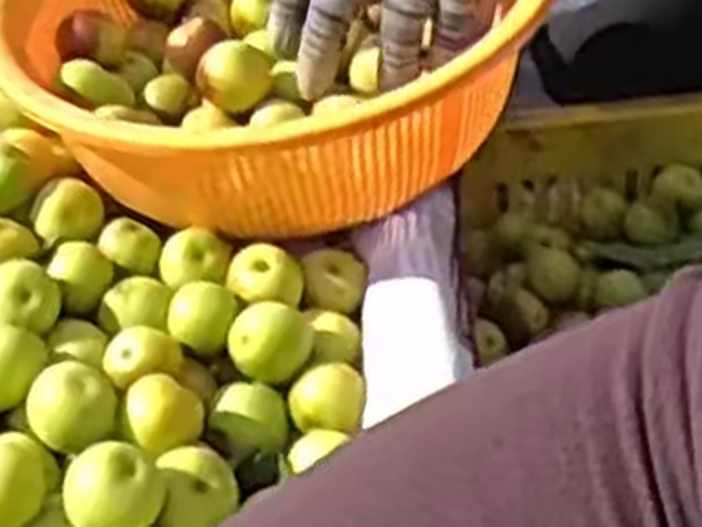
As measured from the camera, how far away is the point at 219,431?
582 mm

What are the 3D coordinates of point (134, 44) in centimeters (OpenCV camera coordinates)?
(-11.2, -11.3, 73.1)

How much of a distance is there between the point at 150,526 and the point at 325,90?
0.809 ft

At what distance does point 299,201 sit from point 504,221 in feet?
1.06

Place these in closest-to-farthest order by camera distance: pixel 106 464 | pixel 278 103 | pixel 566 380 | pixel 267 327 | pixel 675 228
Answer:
pixel 566 380 → pixel 106 464 → pixel 267 327 → pixel 278 103 → pixel 675 228

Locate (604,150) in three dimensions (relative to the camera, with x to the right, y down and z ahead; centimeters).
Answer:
(15.9, -7.1, 89.6)

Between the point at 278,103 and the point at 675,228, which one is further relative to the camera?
the point at 675,228

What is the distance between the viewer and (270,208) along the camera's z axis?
62.2cm

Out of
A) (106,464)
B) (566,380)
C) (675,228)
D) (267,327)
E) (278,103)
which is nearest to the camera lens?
(566,380)

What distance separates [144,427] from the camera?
21.79 inches

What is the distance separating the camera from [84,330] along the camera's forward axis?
1.974 feet

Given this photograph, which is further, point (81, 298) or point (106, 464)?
point (81, 298)

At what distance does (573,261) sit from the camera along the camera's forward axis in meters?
0.86

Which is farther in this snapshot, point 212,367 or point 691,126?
point 691,126

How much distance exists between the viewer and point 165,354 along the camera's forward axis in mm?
584

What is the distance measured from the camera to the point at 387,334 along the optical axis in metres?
0.62

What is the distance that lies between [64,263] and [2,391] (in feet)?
0.24

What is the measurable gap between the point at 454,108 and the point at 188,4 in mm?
213

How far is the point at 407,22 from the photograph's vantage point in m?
0.65

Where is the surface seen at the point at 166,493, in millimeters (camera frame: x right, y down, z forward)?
(-67, 83, 522)

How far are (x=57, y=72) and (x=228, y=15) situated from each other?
0.11 metres

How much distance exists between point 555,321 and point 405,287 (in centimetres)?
25.0

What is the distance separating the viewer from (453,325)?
0.60 meters
